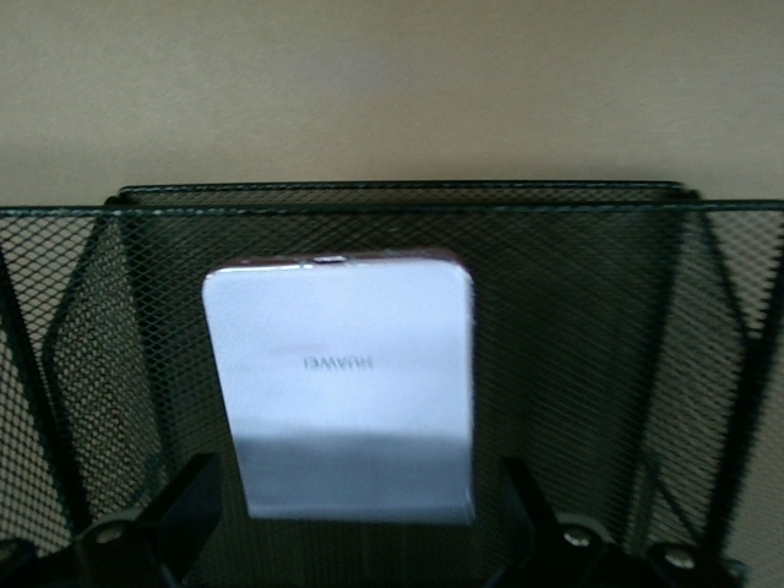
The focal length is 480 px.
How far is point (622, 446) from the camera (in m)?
0.24
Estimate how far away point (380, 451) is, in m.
0.14
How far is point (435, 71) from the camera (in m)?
0.19
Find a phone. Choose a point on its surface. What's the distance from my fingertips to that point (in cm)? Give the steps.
Where the fingertips would meet: at (363, 468), depth ≈ 16.4 cm
Phone: at (344, 360), depth ≈ 12.9 cm
Ahead = object depth − fingertip depth = 12.9 − 16.4 = -3.5 cm
Right of the fingertips ≈ -0.3 cm
Down from the fingertips ≈ -4.2 cm
Total distance = √(ahead² + right² + down²) = √((-3.5)² + (-0.3)² + (-4.2)²) = 5.5 cm
